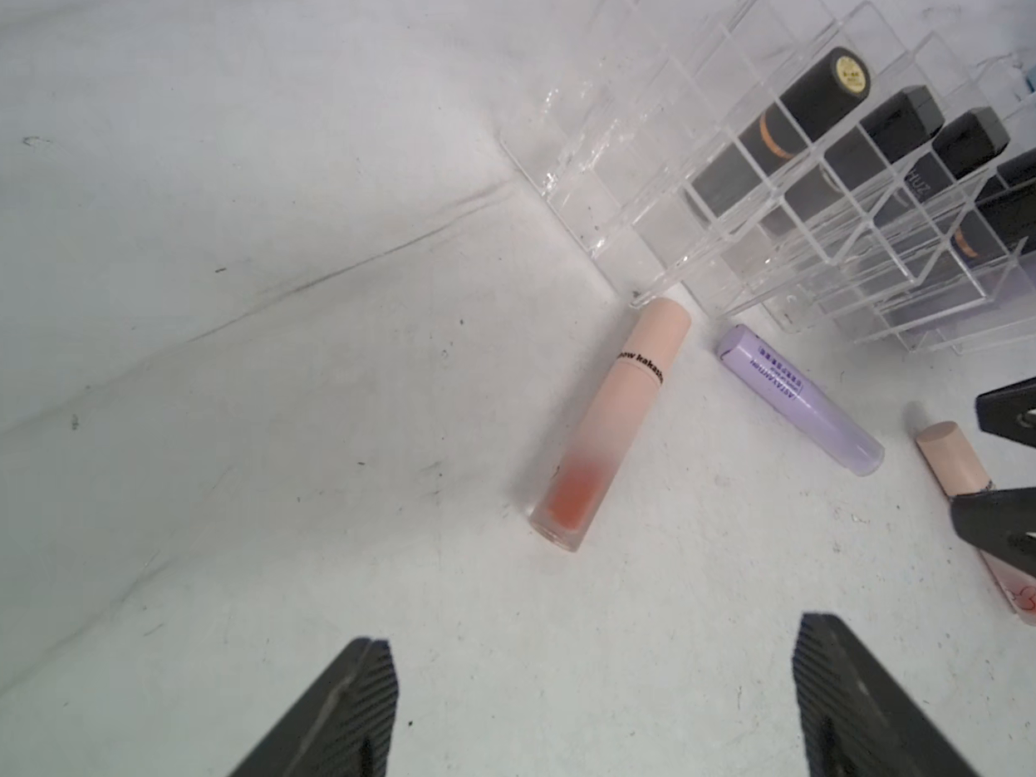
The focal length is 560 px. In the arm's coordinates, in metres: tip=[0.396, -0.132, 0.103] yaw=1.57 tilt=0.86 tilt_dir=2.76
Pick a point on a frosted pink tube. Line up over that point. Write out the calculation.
Frosted pink tube: pixel (631, 386)
Going straight down, the gripper lands at: (451, 602)
Error right in the picture ≈ 0.056 m
Error up in the picture ≈ 0.064 m
Picture right, in the arm's axes = (cos(yaw), sin(yaw)) = (cos(1.57), sin(1.57)) = (0.001, 1.000)
Picture up, in the arm's axes = (-sin(yaw), cos(yaw)) = (-1.000, 0.001)
Move = error right × picture right + error up × picture up = 0.056 × (0.001, 1.000) + 0.064 × (-1.000, 0.001) = (-0.064, 0.056) m
Goal = tip + move = (0.396, -0.132) + (-0.064, 0.056) = (0.332, -0.076) m
Distance to move = √((-0.064)² + 0.056²) = 0.085 m
Lined up already (within 0.02 m)? 0.085 ≥ 0.02, so no
